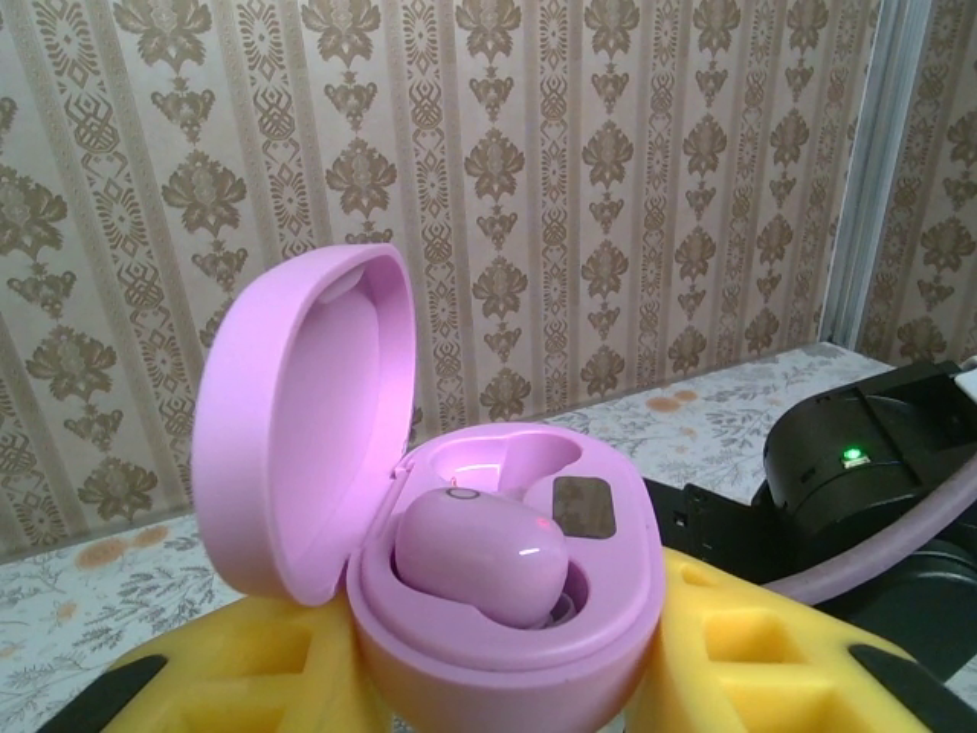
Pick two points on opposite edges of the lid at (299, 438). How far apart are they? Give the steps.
True size ≈ 4.0 cm
Edge pixels: (277, 597), (327, 247)
Apparent size = √((327 - 277)² + (597 - 247)²) = 354 px
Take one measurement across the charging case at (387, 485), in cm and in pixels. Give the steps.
True size ≈ 5.7 cm
Edge pixels: (219, 332), (625, 700)
Apparent size = √((625 - 219)² + (700 - 332)²) = 548 px
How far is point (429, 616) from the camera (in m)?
0.062
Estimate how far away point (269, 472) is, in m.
0.053
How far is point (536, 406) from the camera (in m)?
0.764
